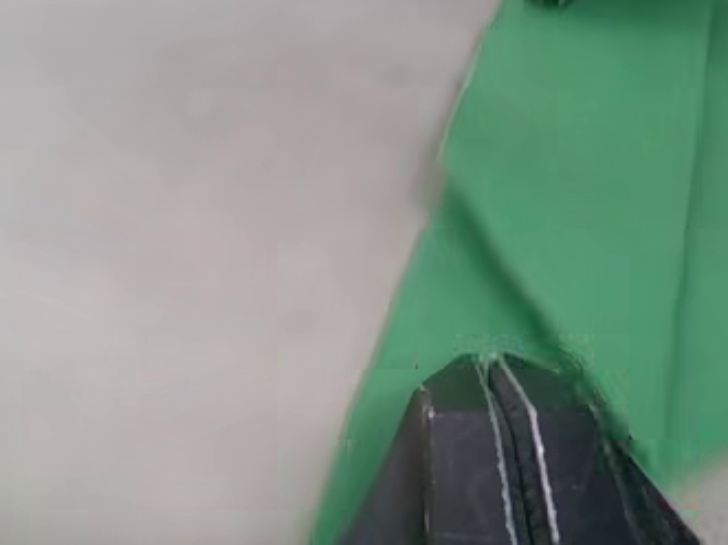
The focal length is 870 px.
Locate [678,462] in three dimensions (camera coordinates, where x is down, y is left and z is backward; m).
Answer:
(0.022, -0.037, -0.098)

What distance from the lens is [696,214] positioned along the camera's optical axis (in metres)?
0.120

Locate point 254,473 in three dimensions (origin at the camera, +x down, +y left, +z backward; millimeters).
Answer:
(23, 13, -99)

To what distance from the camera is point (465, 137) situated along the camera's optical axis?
134 mm

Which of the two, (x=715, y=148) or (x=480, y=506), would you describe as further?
(x=715, y=148)

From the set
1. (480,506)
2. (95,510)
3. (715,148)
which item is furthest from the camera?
(715,148)

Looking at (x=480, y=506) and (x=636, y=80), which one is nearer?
(x=480, y=506)

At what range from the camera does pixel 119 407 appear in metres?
0.106

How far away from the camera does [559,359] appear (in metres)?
0.102

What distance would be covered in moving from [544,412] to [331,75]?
86 mm

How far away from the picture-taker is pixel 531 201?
0.124 m

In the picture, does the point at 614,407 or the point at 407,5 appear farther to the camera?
the point at 407,5

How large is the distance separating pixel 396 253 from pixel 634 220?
1.30 inches

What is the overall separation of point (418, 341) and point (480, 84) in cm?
5.2

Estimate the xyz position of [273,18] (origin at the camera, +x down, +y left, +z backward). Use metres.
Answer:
(-0.045, 0.016, -0.158)

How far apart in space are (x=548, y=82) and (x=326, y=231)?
0.155 feet

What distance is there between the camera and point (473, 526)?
0.063 m

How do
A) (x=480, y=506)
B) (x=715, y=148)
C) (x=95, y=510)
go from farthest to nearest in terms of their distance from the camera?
(x=715, y=148), (x=95, y=510), (x=480, y=506)

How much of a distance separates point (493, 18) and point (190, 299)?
77 millimetres

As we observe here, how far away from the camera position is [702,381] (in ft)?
0.338

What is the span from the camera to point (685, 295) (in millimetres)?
110

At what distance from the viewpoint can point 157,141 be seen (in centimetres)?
13.8
